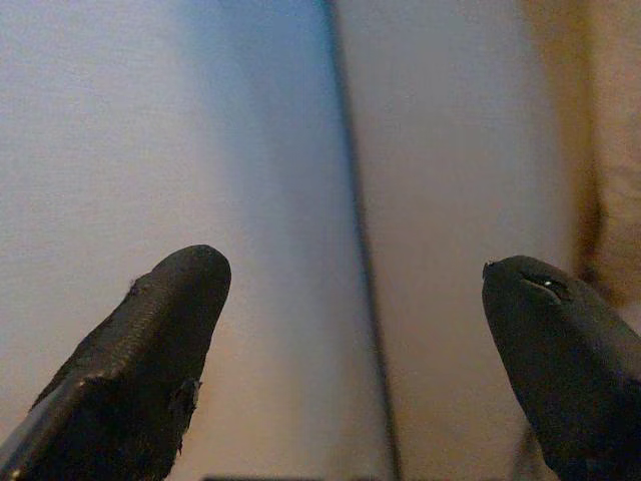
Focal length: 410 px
The 3D distance between the point at (542, 357) and the point at (192, 398) comes to 6.6 centimetres.
The distance from the camera to the point at (181, 388) is 7.3 centimetres.
The camera's distance to the point at (172, 152) comes out to 23.4 centimetres.
Measured from the camera, the point at (192, 398) is 7.8 centimetres away.
